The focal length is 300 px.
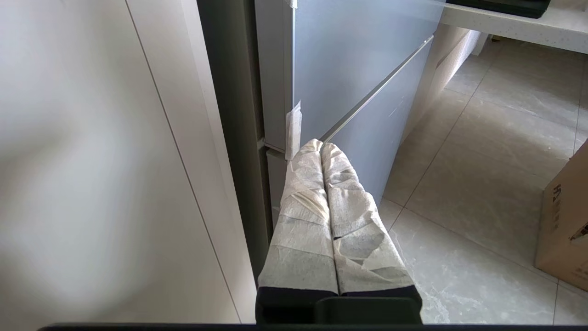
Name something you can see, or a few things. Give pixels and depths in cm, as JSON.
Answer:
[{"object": "pale cabinet wall", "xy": [91, 161], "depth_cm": 24.0}]

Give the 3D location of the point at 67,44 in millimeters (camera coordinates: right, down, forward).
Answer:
(-146, -79, 195)

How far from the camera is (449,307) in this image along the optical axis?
3.328ft

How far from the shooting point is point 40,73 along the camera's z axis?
0.188 m

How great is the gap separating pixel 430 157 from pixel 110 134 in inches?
59.99

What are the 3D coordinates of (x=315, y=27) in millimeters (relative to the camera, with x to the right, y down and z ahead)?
(22, -136, 293)

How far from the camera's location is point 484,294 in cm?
104.5

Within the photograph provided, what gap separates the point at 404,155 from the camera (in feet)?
4.967

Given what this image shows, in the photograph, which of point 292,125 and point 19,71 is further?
point 292,125

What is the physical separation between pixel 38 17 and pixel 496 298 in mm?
1335

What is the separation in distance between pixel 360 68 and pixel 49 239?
405mm

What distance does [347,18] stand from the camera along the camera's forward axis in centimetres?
33.8

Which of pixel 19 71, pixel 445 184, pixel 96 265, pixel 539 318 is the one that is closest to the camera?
pixel 19 71

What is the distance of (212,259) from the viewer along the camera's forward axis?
464 millimetres

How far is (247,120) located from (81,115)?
16.7 centimetres

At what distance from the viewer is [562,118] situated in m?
1.741

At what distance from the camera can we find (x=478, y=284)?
107.1 cm

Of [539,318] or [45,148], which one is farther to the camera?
[539,318]
